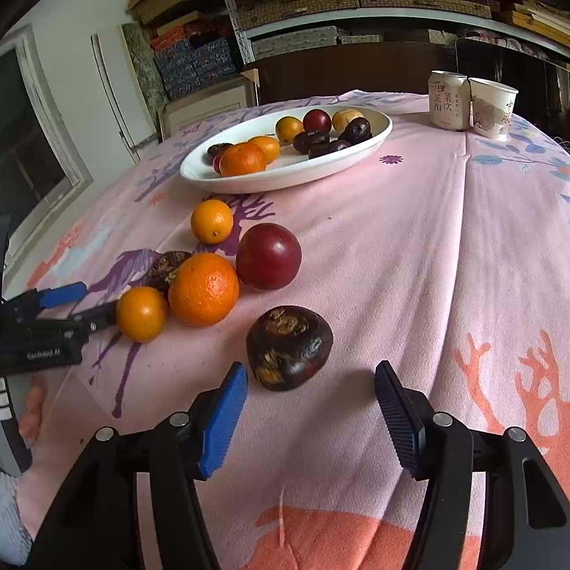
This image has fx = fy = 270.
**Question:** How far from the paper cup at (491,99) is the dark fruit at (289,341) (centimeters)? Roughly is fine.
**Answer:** Around 38 centimeters, point to point.

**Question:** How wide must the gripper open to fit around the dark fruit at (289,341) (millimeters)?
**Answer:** 42 millimeters, roughly.

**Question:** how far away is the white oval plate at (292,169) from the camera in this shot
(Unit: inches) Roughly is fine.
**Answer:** Close to 8 inches.

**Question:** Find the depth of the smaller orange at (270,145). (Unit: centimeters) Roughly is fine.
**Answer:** Around 25 centimeters.

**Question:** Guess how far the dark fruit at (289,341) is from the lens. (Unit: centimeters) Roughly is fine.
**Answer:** About 12 centimeters from the camera.

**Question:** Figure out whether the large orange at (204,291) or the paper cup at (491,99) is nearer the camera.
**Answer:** The large orange, by the look of it.

